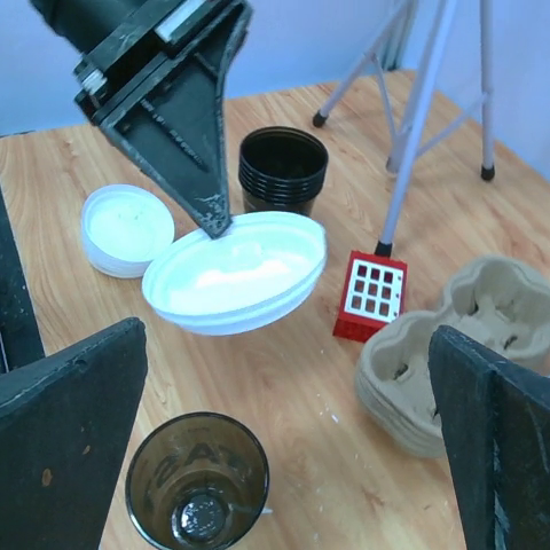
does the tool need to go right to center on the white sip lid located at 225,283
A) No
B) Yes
A) No
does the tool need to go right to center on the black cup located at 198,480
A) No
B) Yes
A) No
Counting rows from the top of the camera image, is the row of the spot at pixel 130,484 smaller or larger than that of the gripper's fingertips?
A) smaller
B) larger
B) larger
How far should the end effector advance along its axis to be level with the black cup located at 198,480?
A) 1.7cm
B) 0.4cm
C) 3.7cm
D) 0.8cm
C) 3.7cm
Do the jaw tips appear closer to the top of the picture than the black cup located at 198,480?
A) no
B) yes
B) yes
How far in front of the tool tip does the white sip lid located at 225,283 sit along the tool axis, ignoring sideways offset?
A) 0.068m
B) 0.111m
A) 0.068m
